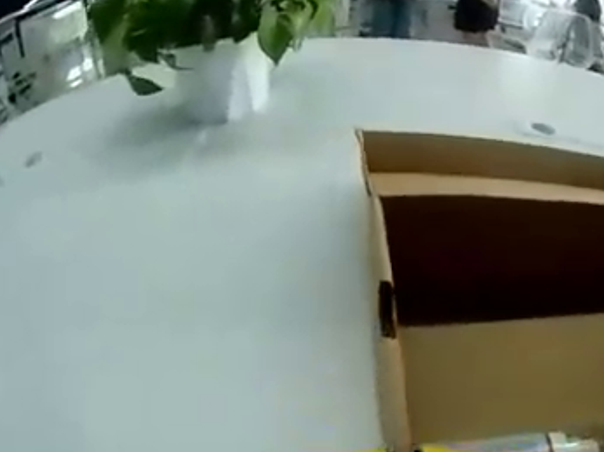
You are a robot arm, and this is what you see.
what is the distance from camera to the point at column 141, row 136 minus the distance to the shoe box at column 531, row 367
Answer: Compared with the shoe box at column 531, row 367, the point at column 141, row 136 is farther from the lens by 36.3 centimetres.
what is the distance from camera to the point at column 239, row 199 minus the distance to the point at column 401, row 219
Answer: Compared with the point at column 401, row 219, the point at column 239, row 199 is farther from the lens by 16.6 centimetres.
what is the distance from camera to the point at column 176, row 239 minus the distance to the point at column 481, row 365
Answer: Compared with the point at column 481, row 365, the point at column 176, row 239 is farther from the lens by 13.9 centimetres.
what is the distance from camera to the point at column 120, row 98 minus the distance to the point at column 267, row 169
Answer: Compared with the point at column 267, row 169, the point at column 120, row 98 is farther from the lens by 36.9 centimetres.
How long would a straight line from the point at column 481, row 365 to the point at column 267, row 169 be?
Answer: Going straight from the point at column 481, row 365 to the point at column 267, row 169 covers 29.9 centimetres.
